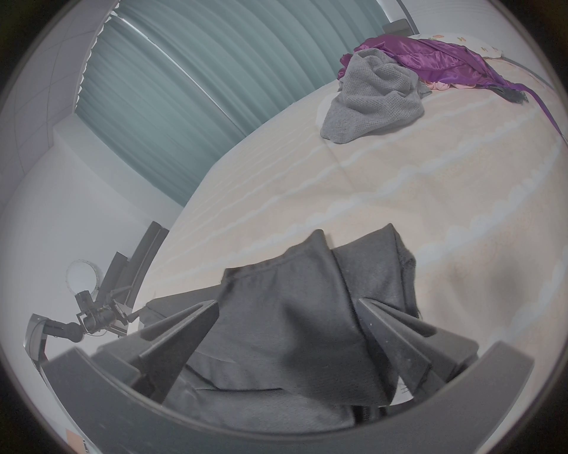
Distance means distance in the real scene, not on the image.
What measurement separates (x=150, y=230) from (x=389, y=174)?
2.495m

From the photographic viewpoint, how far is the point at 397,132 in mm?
159

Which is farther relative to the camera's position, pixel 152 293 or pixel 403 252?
pixel 152 293

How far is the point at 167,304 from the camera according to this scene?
0.266 metres

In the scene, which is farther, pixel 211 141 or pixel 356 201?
pixel 211 141

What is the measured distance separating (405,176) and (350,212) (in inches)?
2.71

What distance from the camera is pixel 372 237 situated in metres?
0.107

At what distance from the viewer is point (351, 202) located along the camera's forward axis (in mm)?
148

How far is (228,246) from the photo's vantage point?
247mm

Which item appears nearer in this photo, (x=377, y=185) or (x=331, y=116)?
(x=377, y=185)

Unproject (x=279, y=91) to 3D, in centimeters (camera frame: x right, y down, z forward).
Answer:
(-3.2, -114.3, 103.7)

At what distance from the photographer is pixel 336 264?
11.3 centimetres

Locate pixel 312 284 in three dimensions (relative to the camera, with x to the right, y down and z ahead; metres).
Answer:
(0.023, 0.046, 0.118)

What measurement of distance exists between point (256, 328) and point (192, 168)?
213.8 cm

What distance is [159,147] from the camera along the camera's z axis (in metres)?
1.464

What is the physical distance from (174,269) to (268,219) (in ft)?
1.166

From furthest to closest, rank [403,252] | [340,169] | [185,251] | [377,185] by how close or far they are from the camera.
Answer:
[185,251]
[340,169]
[377,185]
[403,252]

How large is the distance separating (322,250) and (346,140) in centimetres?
19.2

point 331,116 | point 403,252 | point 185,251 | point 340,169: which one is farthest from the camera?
point 185,251

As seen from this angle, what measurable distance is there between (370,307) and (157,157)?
8.139 ft

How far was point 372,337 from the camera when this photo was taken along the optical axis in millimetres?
71

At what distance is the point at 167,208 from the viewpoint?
2.104 metres

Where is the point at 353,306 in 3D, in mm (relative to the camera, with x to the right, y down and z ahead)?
(47, 55, 92)
